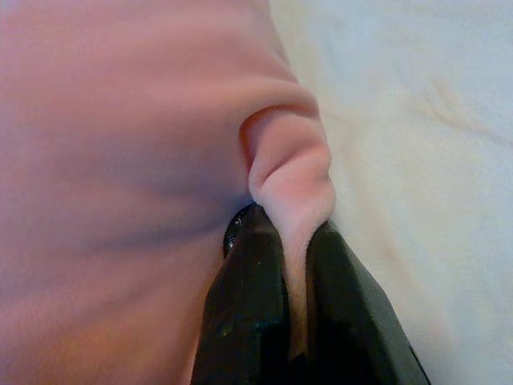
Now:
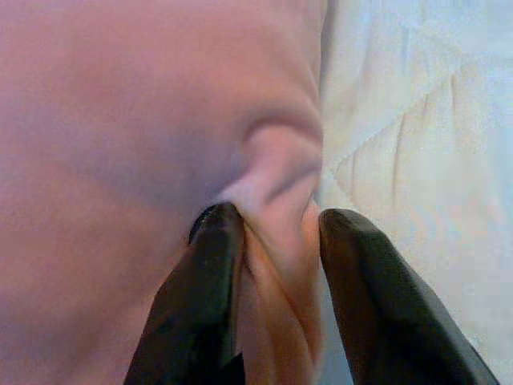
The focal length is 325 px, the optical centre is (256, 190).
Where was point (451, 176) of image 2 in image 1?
[352, 215]
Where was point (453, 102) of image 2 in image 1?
[343, 154]
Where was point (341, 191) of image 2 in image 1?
hidden
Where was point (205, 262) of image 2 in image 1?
on the gripper
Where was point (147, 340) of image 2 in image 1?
on the gripper
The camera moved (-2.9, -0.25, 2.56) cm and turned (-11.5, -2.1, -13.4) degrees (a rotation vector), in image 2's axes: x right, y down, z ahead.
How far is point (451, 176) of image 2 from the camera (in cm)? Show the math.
Same point in image 1: (352, 215)
Lens distortion: small
Without the rotation = (352, 215) rotated by (11.5, 2.1, 13.4) degrees = (364, 173)
Shift in x = 364 - 451 = -87 px
Pixels from centre = 364 - 256 = 108 px
Depth = (focal length * move right - pixels from centre * move ahead) / shift = (325 * (-2.9) - 108 * 2.56) / (-87) = (-942.5 - 276.48) / (-87) = -1218.98 / (-87) = 14.0 cm
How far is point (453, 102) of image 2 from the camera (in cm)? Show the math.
Same point in image 1: (343, 154)
Lens distortion: small
Without the rotation = (343, 154) rotated by (11.5, 2.1, 13.4) degrees = (373, 109)
Shift in x = 373 - 453 = -80 px
Pixels from centre = 373 - 256 = 117 px
Depth = (focal length * move right - pixels from centre * move ahead) / shift = (325 * (-2.9) - 117 * 2.56) / (-80) = (-942.5 - 299.52) / (-80) = -1242.02 / (-80) = 15.5 cm
